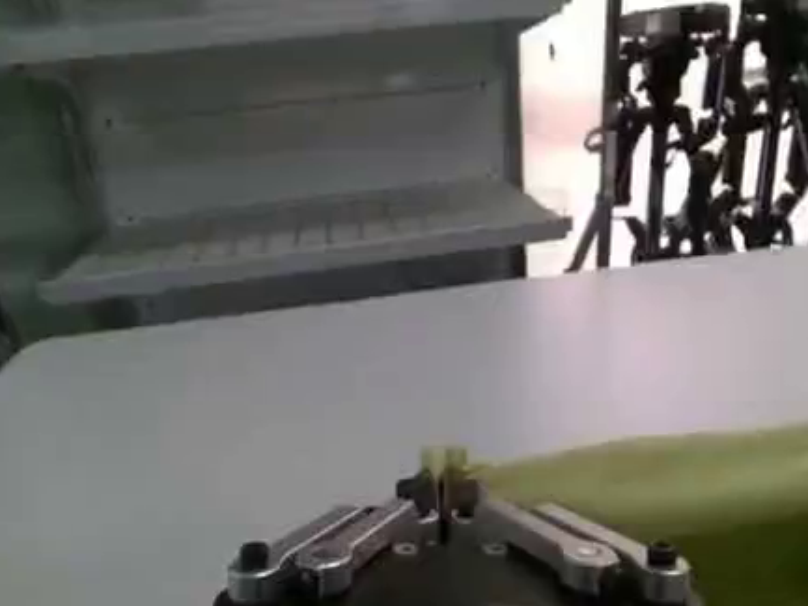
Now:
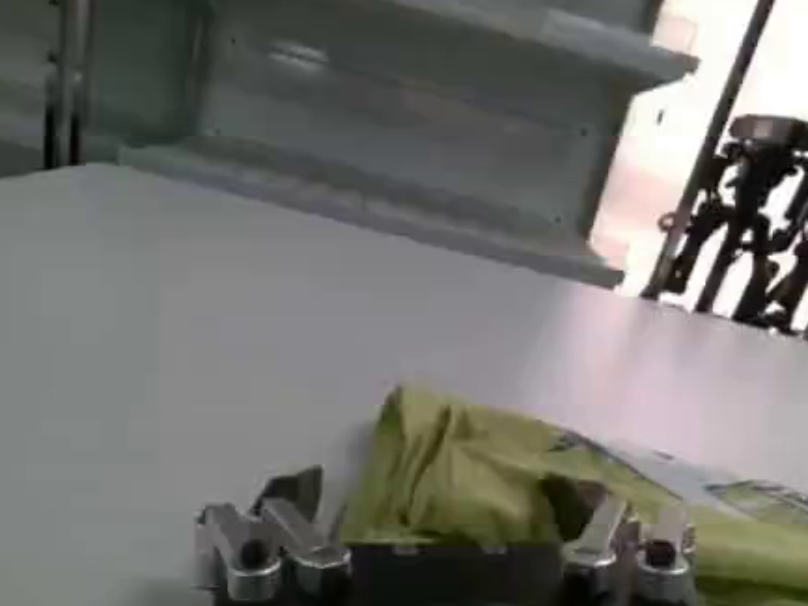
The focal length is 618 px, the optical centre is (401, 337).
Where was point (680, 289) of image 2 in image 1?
[626, 201]
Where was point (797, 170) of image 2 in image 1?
[700, 53]
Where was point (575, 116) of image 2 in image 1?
[468, 71]
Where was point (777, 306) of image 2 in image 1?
[722, 186]
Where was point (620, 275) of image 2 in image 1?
[568, 221]
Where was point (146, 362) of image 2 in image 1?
out of view
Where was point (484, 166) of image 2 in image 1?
[398, 153]
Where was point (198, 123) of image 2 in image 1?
[107, 215]
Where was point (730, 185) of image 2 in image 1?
[641, 88]
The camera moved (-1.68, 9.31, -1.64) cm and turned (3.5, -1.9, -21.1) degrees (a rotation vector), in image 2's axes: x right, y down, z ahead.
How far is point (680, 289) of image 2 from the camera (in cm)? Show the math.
Same point in image 1: (626, 201)
Lens distortion: small
With the camera's turn undone = (626, 201) rotated by (-3.5, 1.9, 21.1) degrees = (675, 332)
Disparity in y = 332 - 289 = 43 px
Pixels from centre = 332 - 337 = -5 px
Depth = (focal length × move down - pixels from centre × move ahead) / disparity = (618 × 9.31 - (-5) × (-1.64)) / 43 = (5753.58 - 8.2) / 43 = 5745.38 / 43 = 133.6 cm
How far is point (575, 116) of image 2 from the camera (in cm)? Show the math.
Same point in image 1: (468, 71)
Lens distortion: small
With the camera's turn undone = (468, 71) rotated by (-3.5, 1.9, 21.1) degrees = (570, 157)
Disparity in y = 157 - 116 = 41 px
Pixels from centre = 157 - 337 = -180 px
Depth = (focal length × move down - pixels from centre × move ahead) / disparity = (618 × 9.31 - (-180) × (-1.64)) / 41 = (5753.58 - 295.2) / 41 = 5458.38 / 41 = 133.1 cm
